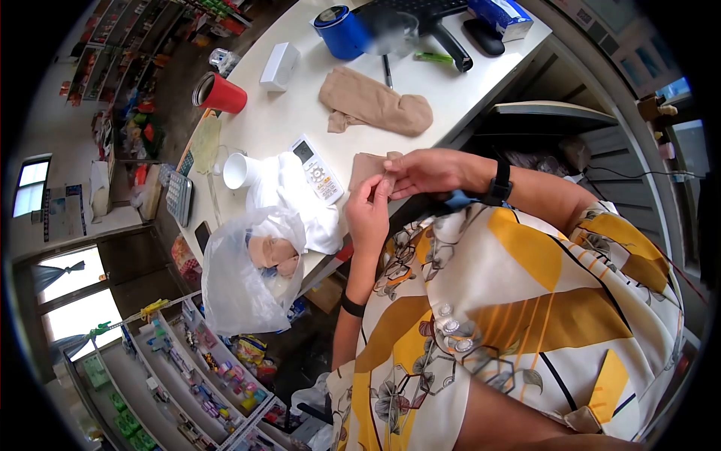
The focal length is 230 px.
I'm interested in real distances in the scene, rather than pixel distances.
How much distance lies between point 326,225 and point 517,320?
1.168 ft

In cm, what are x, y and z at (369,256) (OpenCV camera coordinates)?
(1.0, 3.7, 36.1)

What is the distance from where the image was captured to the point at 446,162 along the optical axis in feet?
1.054

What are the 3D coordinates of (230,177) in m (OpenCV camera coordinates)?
(-0.281, -0.117, 0.424)

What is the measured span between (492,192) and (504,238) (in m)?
0.124

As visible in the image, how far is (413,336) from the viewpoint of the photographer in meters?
0.217

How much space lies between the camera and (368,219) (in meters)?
0.348

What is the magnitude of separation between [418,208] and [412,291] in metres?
1.288

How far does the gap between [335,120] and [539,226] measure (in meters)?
0.404

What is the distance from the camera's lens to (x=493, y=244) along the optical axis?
0.709 ft

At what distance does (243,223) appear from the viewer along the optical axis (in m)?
0.357

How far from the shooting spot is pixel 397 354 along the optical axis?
215mm

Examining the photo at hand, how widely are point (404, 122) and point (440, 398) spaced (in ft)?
1.375

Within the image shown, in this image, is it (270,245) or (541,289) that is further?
(270,245)

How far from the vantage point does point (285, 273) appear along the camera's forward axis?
481 mm

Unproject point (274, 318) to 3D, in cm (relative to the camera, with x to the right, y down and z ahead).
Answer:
(-18.8, 18.3, 44.6)

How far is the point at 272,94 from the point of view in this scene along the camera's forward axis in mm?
471

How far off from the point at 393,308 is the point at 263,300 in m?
0.305

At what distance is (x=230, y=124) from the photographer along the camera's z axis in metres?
0.515
